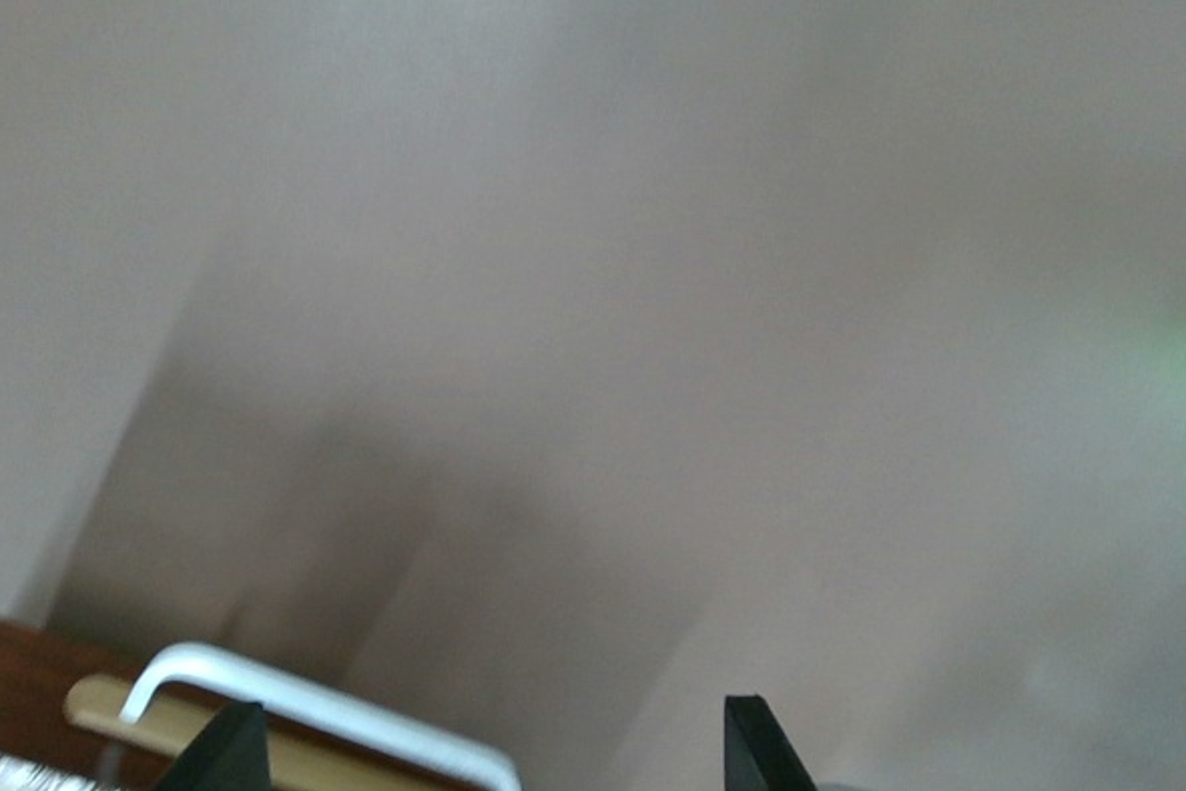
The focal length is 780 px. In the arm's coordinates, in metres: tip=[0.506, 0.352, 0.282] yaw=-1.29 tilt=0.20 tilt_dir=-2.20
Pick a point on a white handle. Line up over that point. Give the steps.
White handle: pixel (207, 667)
Spot straight below the gripper: (461, 401)
Offset right in the image ≈ -0.104 m
Offset up in the image ≈ -0.066 m
Image right, in the arm's axes = (cos(yaw), sin(yaw)) = (cos(-1.29), sin(-1.29)) = (0.277, -0.961)
Image up, in the arm's axes = (-sin(yaw), cos(yaw)) = (0.961, 0.277)
Move = offset right × image right + offset up × image up = -0.104 × (0.277, -0.961) + (-0.066) × (0.961, 0.277) = (-0.092, 0.082) m
Target = tip + move = (0.506, 0.352) + (-0.092, 0.082) = (0.414, 0.434) m
Distance to move = √((-0.092)² + 0.082²) = 0.123 m
Lined up already (within 0.02 m)? 0.123 ≥ 0.02, so no
